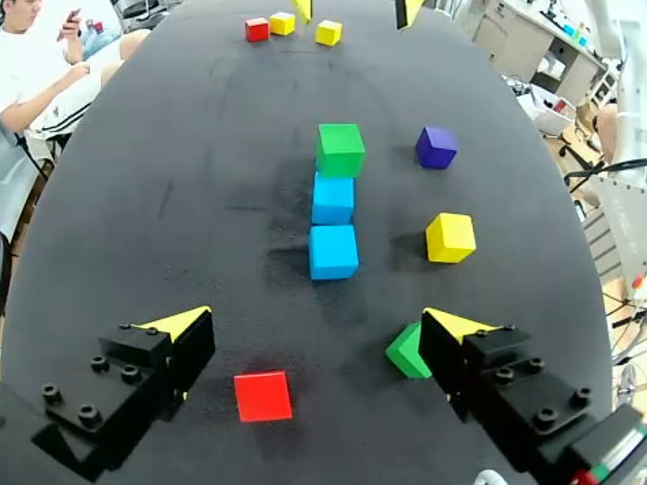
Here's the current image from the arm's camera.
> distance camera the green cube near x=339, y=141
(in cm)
20.5 cm
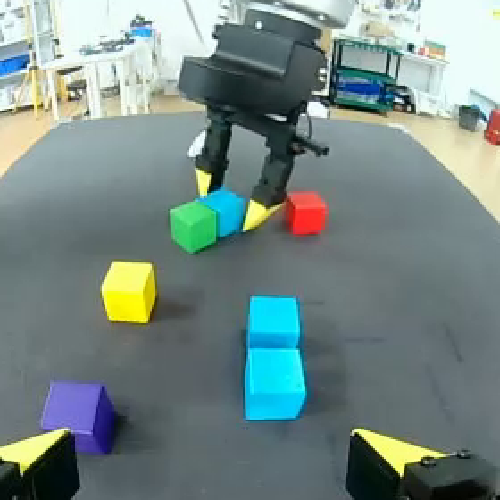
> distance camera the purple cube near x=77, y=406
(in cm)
18.0 cm
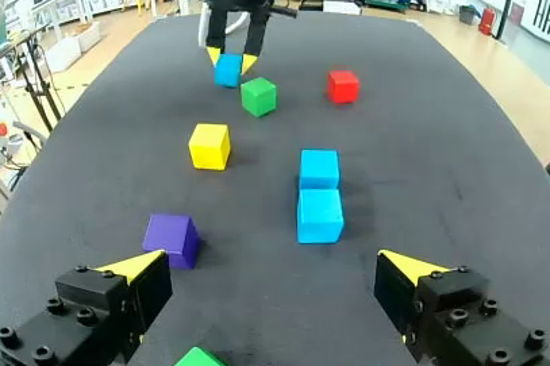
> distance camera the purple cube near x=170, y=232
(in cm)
18.0 cm
